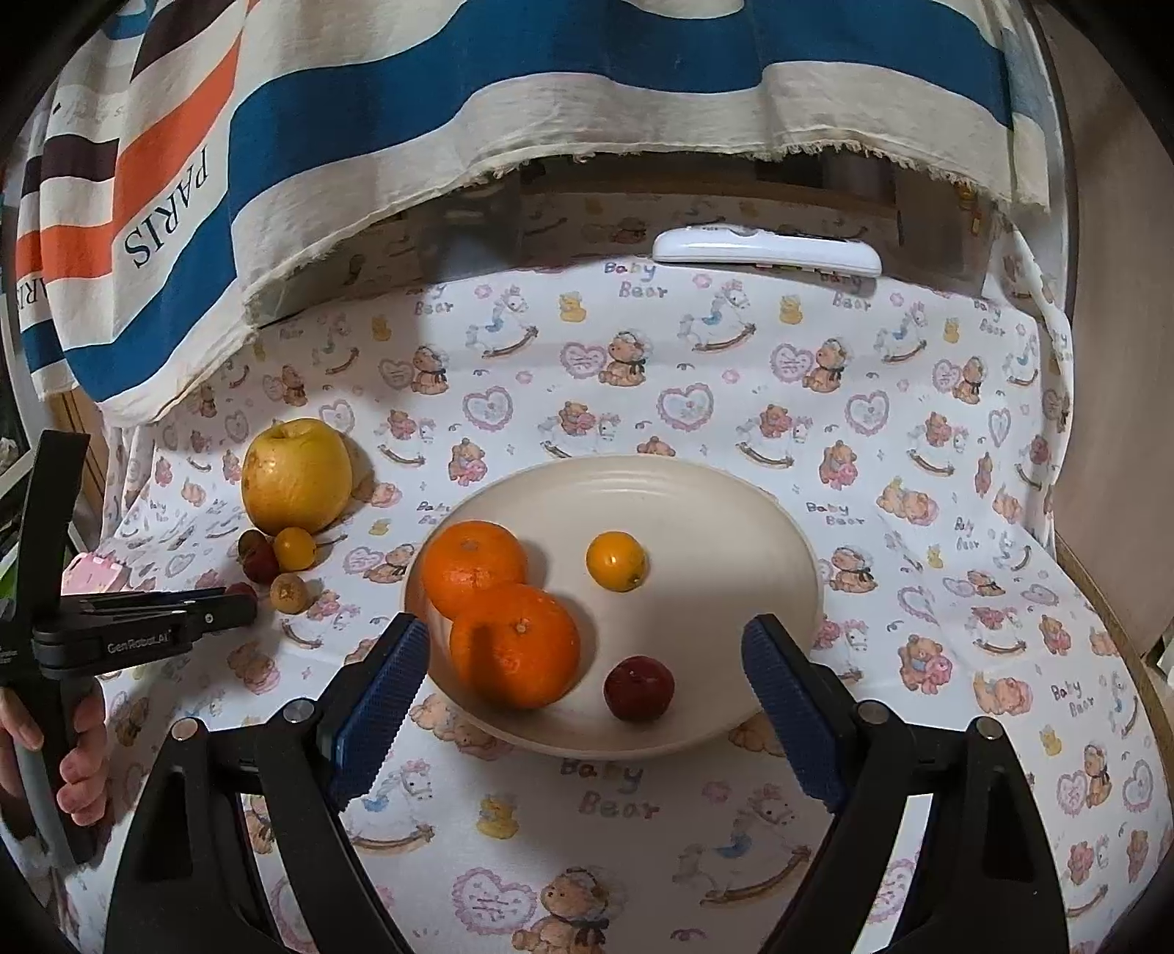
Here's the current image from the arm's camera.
Question: Across the image, toward the small brownish-yellow fruit seen at (287, 594), which way does the white remote need to go? Left or right?
Answer: left

Question: Horizontal direction for moving the cream plate seen at (727, 558) to the big yellow fruit seen at (295, 475)? (left/right)
Answer: left

Question: With an aperture of 1.2 centimetres, is the gripper wide enough for the small yellow fruit seen at (617, 564)? True or false?
Answer: False.

Question: Horizontal direction for moving the small yellow fruit seen at (617, 564) to the big yellow fruit seen at (295, 475)? (left/right)
Answer: left

